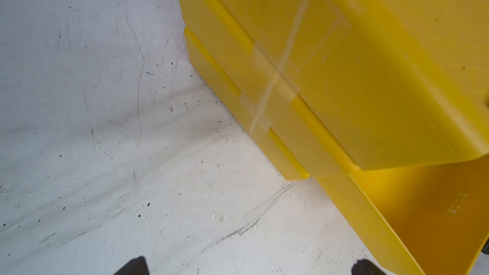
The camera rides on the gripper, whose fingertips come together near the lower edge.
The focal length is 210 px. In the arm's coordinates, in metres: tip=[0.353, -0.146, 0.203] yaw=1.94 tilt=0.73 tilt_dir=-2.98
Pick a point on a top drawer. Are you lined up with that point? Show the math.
Top drawer: pixel (414, 53)
Going straight down, the gripper lands at: (225, 230)
Offset right in the image ≈ 0.055 m
Offset up in the image ≈ 0.081 m
Image right, in the arm's axes = (cos(yaw), sin(yaw)) = (cos(1.94), sin(1.94)) = (-0.361, 0.933)
Image up, in the arm's axes = (-sin(yaw), cos(yaw)) = (-0.933, -0.361)
Move = offset right × image right + offset up × image up = 0.055 × (-0.361, 0.933) + 0.081 × (-0.933, -0.361) = (-0.095, 0.022) m
Target = tip + move = (0.353, -0.146) + (-0.095, 0.022) = (0.258, -0.124) m
Length of the move = √((-0.095)² + 0.022²) = 0.098 m
Lined up (within 0.02 m)? 0.098 ≥ 0.02, so no
